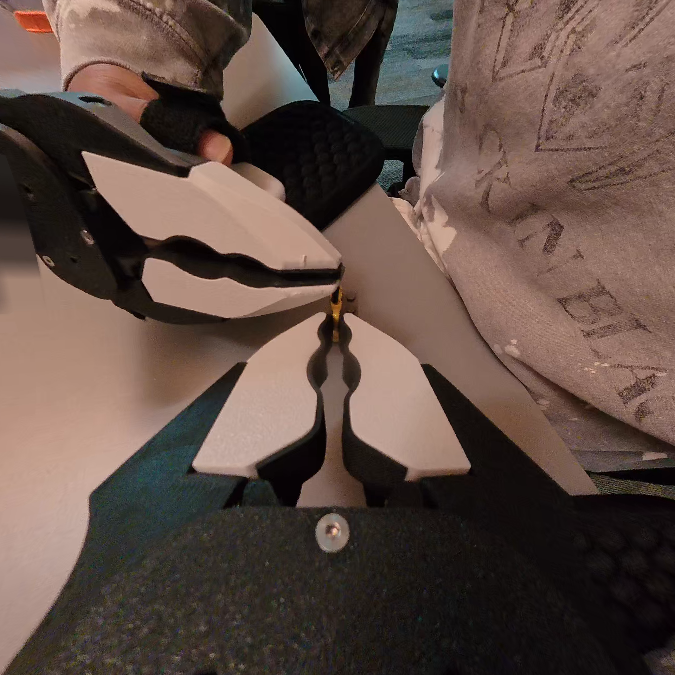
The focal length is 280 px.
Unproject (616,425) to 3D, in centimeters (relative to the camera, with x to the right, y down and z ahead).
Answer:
(19.6, 6.2, 19.8)

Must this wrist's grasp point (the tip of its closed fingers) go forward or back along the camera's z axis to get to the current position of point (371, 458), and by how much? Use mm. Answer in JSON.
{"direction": "back", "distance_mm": 76}

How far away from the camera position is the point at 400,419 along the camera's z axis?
0.075 meters

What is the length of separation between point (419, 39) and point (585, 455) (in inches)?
107.46

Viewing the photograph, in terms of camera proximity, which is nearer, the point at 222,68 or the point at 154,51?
the point at 154,51

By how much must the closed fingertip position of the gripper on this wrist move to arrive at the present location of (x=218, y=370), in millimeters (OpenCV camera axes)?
(-81, 32, 51)

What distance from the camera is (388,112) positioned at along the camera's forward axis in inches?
15.08

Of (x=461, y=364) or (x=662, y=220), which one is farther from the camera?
(x=461, y=364)

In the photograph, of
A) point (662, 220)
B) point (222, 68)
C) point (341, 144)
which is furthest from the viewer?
point (341, 144)

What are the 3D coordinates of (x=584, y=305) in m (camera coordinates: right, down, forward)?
(0.137, -0.018, 0.158)

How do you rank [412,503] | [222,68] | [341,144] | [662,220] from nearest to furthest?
[412,503] → [662,220] → [222,68] → [341,144]

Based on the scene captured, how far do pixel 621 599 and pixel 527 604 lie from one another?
0.611 feet

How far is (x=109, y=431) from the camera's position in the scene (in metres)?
0.173

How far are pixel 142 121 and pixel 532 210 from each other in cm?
19.7

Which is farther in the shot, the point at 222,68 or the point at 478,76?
the point at 222,68

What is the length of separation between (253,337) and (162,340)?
62 mm

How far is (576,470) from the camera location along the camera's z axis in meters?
0.190

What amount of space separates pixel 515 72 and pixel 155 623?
0.791 ft

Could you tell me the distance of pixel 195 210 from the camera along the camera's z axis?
9.5 centimetres

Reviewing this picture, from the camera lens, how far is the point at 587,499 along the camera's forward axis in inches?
6.88

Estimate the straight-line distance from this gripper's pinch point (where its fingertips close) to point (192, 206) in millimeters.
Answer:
76

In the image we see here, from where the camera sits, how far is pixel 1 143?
0.315 ft

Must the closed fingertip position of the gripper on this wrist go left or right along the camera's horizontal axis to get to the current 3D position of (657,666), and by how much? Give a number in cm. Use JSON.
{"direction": "right", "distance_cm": 14.8}

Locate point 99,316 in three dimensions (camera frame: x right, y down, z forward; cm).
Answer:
(-16.9, -1.5, 20.1)

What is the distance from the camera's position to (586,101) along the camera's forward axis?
0.419 ft

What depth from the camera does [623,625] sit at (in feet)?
0.468

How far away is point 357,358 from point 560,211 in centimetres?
15.0
